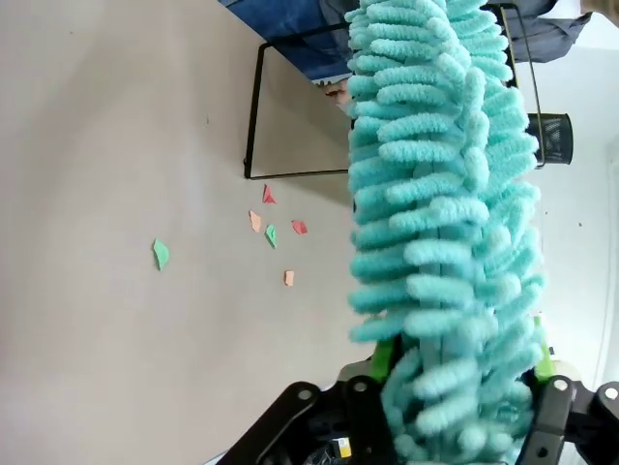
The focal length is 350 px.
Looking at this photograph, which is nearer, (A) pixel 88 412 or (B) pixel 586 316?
(A) pixel 88 412

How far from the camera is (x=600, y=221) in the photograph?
1.15 metres

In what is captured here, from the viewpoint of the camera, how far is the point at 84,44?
0.28 meters

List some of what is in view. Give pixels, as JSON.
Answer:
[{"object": "duster", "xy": [445, 222]}]

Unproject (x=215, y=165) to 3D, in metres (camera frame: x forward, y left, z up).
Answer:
(0.541, 0.165, 0.139)

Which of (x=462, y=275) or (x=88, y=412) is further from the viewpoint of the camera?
(x=88, y=412)

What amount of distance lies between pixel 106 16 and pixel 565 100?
5.377ft

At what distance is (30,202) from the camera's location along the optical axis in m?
0.24

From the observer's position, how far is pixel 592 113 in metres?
1.10

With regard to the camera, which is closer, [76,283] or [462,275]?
[462,275]

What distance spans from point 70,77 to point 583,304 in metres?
1.73

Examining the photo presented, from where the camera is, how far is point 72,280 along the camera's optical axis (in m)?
0.30

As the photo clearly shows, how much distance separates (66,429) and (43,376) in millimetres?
66

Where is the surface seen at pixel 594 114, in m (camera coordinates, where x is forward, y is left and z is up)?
(1.103, -1.221, 0.597)

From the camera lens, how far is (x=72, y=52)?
0.26m

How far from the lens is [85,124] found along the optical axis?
0.31 meters

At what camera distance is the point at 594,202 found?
3.803 ft

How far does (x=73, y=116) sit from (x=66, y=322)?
0.707 feet
